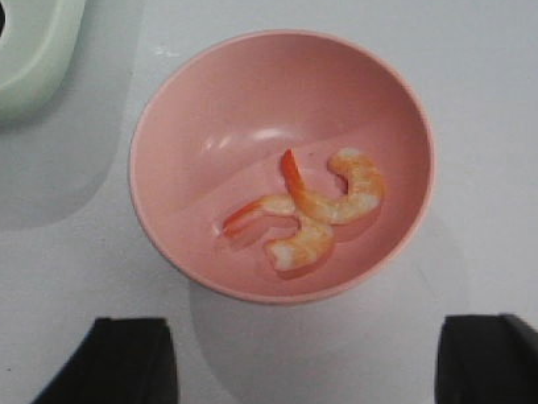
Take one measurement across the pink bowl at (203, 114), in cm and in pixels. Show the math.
Actual span ≈ 13.2 cm
Opposite edges: (129, 167), (434, 167)
Span in the image = 434 − 129 = 305 px
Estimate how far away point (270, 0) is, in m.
0.399
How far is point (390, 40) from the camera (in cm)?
38.3
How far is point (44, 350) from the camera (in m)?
0.311
